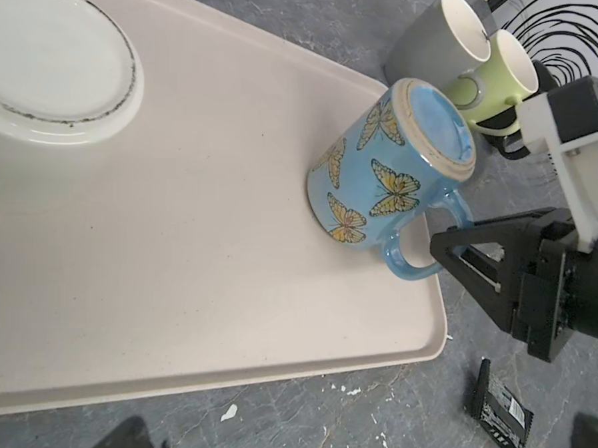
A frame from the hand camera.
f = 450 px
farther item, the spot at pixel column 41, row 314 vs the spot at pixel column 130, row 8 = The spot at pixel column 130, row 8.
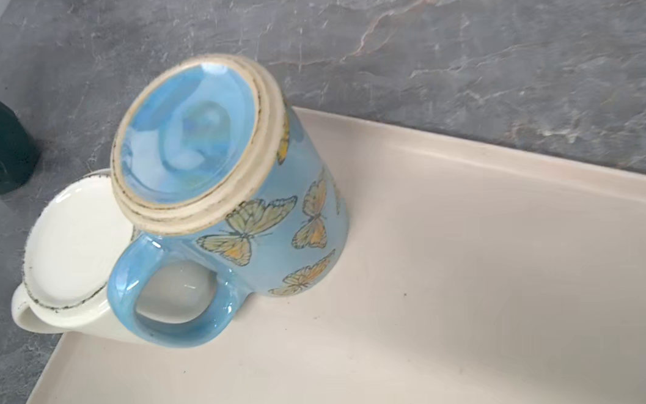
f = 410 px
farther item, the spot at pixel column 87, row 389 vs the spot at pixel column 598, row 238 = The spot at pixel column 87, row 389.
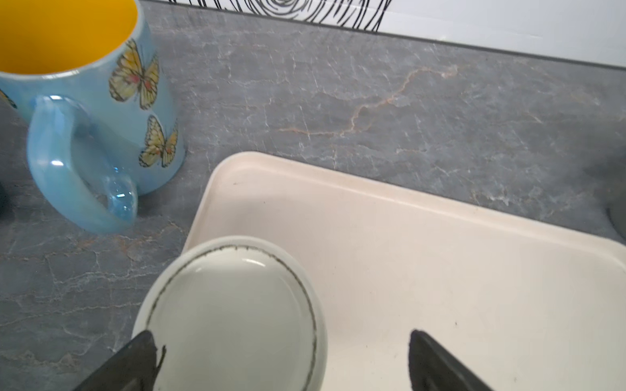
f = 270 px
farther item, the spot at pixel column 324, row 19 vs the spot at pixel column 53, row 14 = The spot at pixel column 324, row 19.
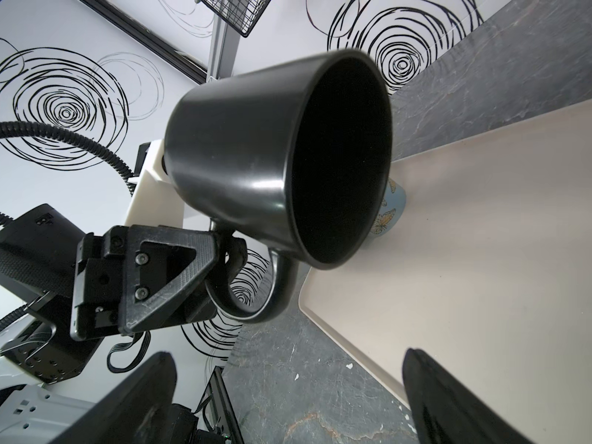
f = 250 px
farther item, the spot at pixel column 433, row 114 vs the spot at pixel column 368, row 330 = The spot at pixel column 433, row 114.
